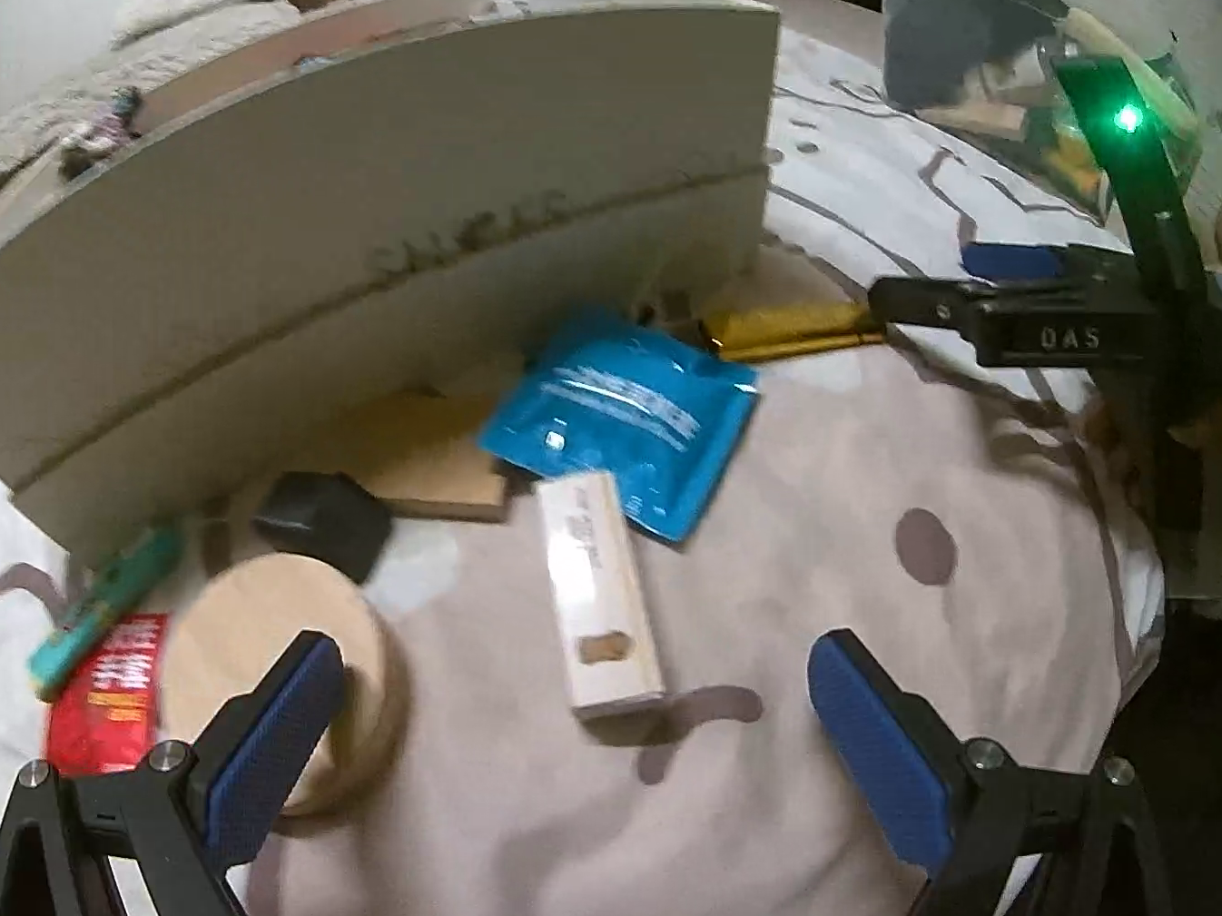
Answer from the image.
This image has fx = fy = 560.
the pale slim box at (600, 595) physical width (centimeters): 1.9
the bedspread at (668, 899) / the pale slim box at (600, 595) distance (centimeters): 7.1
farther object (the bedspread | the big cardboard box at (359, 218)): big cardboard box
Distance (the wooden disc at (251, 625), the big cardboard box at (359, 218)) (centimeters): 11.0
